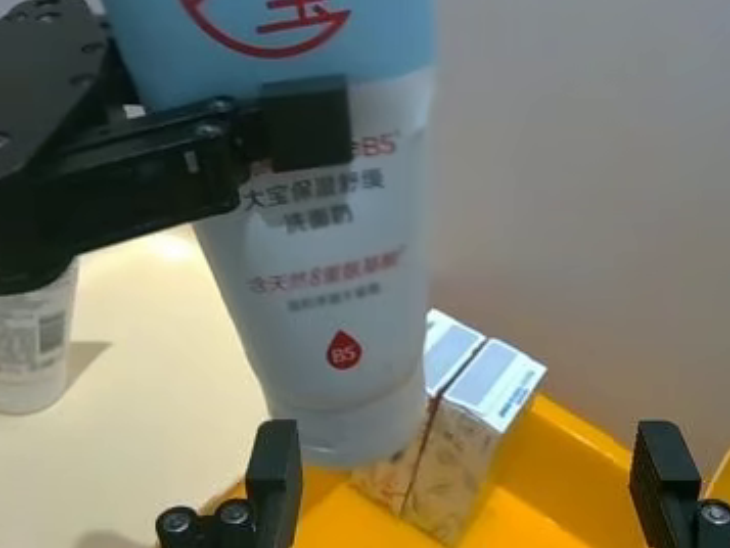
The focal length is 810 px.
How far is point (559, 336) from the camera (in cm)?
47.1
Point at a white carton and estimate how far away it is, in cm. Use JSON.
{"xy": [479, 407], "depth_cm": 39.4}
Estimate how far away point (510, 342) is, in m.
0.492
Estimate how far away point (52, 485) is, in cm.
42.2
